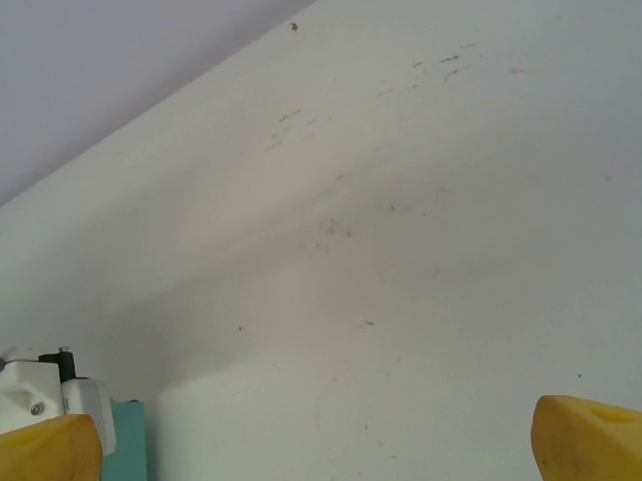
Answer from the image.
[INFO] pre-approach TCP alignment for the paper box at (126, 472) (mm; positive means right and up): -116, -178
